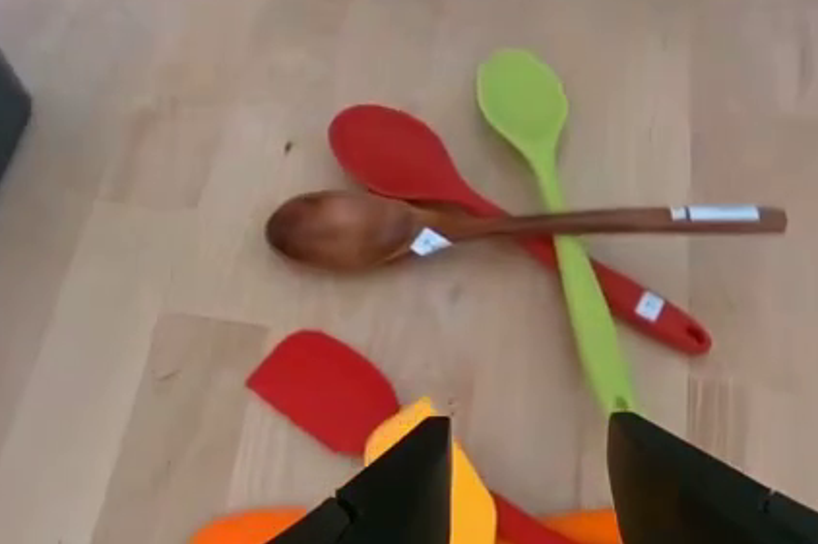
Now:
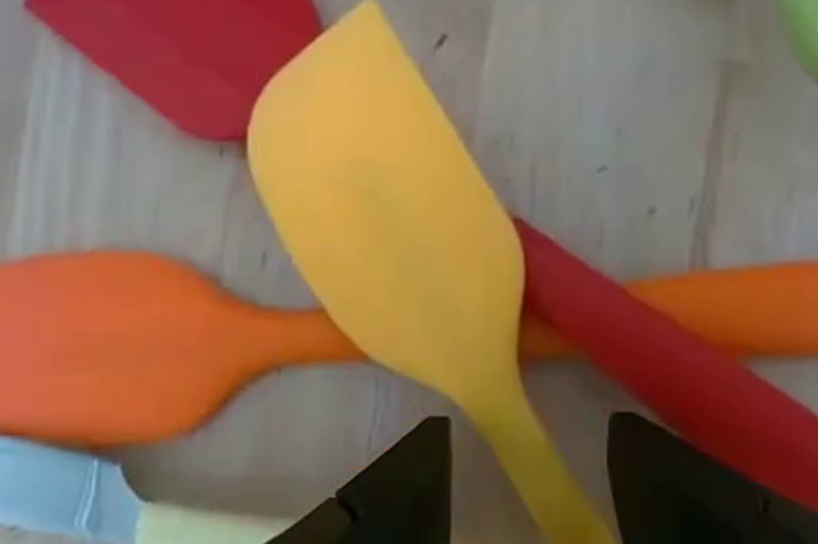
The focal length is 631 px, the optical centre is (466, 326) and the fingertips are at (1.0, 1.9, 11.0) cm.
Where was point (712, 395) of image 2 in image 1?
out of view
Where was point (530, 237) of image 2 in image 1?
[497, 499]
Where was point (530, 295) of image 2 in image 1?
[499, 528]
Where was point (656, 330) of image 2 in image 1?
[557, 541]
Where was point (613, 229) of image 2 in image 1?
[534, 492]
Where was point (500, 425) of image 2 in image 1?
out of view
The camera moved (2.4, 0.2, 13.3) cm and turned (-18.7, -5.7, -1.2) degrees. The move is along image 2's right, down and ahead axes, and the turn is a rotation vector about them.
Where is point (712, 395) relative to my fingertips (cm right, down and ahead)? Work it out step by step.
Match in image 1: out of view, so can't triangulate
Estimated depth ≈ 10.4 cm
Right of the camera = (x − centre x) × depth ÷ focal length = (712 − 466) × 10.4 ÷ 631 = 4.1 cm
Down from the camera = (y − centre y) × depth ÷ focal length = (395 − 326) × 10.4 ÷ 631 = 1.1 cm
Offset = (right, down, depth) − fingertips = (4.1, 1.1, 10.4) − (1.0, 1.9, 11.0) = (3.1, -0.8, -0.6) cm
Between the fingers? maybe
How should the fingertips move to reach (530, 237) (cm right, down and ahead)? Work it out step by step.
Match in image 1: (497, 499)
Lens distortion: small
Corrected for the turn = (497, 499) rotated by (18.7, 5.7, 1.2) degrees = (557, 291)
Shift in y = 291 − 237 = 54 px
Pixels from centre = 291 − 326 = -35 px
Depth = (focal length × move down − pixels from centre × move ahead) ÷ shift = (631 × 0.2 − (-35) × 13.3) ÷ 54 = (126.2 − (-465.5)) ÷ 54 = 591.7 ÷ 54 = 11.0 cm
Right of the camera = (x − centre x) × depth ÷ focal length = (530 − 466) × 11.0 ÷ 631 = 1.1 cm
Down from the camera = (y − centre y) × depth ÷ focal length = (237 − 326) × 11.0 ÷ 631 = -1.6 cm
Offset = (right, down, depth) − fingertips = (1.1, -1.6, 11.0) − (1.0, 1.9, 11.0) = (0.1, -3.5, 0.0) cm
Between the fingers? no
